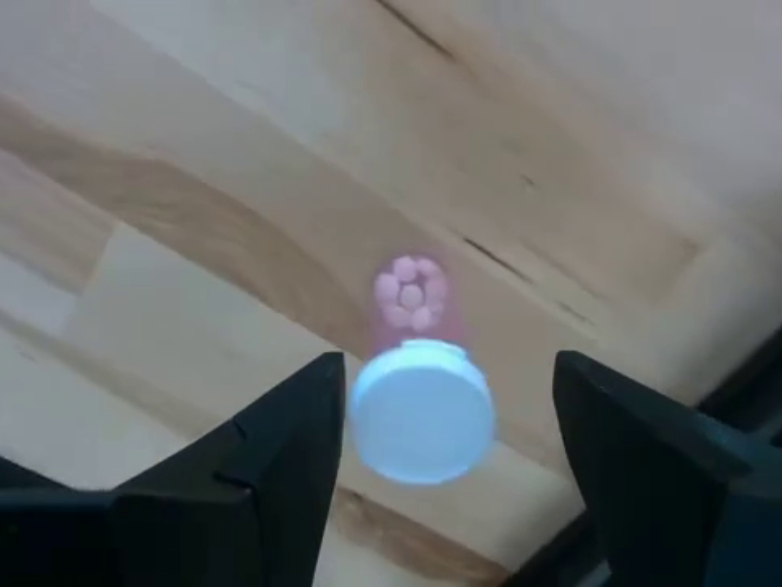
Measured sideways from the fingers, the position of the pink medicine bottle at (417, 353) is 1.0 centimetres to the left.
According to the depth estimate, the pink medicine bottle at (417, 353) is 11.1 centimetres from the camera.
